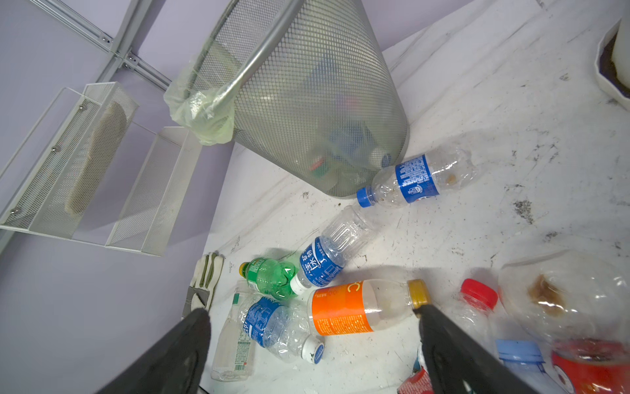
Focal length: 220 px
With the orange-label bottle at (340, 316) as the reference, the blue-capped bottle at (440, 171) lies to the right in the picture.
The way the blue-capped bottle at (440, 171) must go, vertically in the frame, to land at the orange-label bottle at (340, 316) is down.
